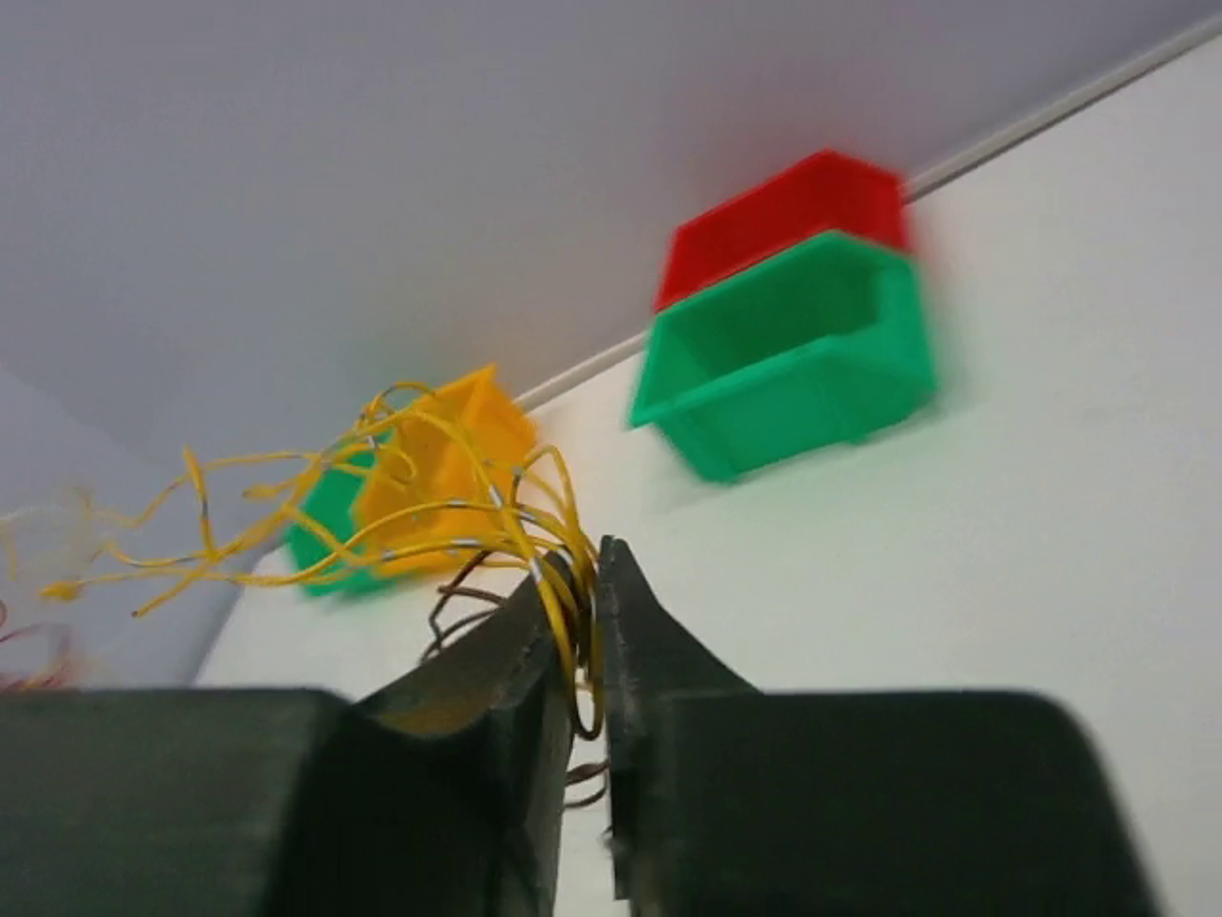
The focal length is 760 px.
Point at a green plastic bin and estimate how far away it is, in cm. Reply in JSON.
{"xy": [799, 354], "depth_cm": 41.7}
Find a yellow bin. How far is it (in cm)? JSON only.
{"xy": [472, 402], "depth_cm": 66.3}
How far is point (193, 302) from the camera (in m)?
0.760
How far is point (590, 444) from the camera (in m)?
0.642
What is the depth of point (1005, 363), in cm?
43.1
